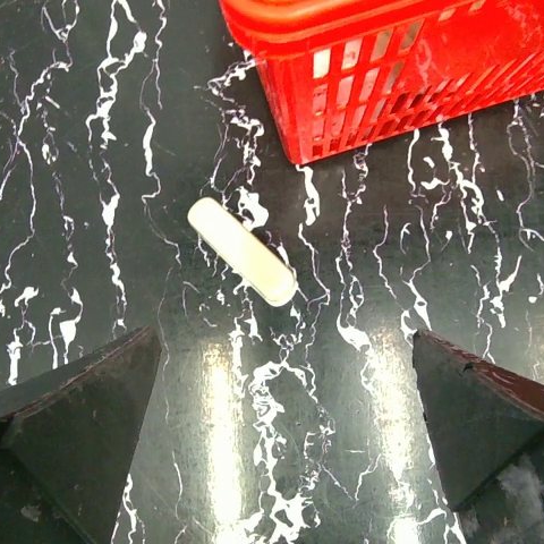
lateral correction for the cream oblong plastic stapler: Left
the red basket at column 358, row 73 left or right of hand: Right
